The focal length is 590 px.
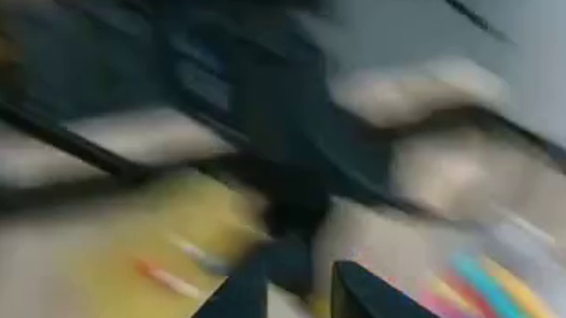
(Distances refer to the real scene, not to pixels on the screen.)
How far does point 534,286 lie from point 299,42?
364 millimetres

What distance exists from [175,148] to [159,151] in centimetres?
2.3

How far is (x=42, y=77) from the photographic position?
1753mm

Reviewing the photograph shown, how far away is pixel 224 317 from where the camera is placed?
0.079 m

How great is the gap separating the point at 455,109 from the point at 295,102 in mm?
542

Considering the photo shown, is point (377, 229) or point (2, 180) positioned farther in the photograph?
point (2, 180)

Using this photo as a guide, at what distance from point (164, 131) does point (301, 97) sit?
0.538m

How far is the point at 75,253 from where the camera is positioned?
25.79 inches

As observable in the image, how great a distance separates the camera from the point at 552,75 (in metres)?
0.485

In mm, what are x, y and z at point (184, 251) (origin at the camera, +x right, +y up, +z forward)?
(-109, -103, 646)

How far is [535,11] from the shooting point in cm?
47.4

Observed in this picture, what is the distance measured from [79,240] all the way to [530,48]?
506 mm

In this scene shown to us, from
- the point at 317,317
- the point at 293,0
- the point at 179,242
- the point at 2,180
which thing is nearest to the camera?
the point at 293,0

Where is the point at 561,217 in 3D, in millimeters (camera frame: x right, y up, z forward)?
(287, -61, 621)

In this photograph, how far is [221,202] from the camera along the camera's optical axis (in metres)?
0.713

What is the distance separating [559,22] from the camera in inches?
18.22

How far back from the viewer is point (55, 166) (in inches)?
30.19

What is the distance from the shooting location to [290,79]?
1.090 ft

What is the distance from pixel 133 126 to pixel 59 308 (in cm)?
33.9

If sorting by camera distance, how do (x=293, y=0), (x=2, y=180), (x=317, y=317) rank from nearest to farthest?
1. (x=293, y=0)
2. (x=317, y=317)
3. (x=2, y=180)

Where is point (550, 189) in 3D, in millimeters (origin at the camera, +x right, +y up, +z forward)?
(289, -34, 654)

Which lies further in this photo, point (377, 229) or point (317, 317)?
point (377, 229)

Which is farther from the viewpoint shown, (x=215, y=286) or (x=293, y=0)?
(x=215, y=286)
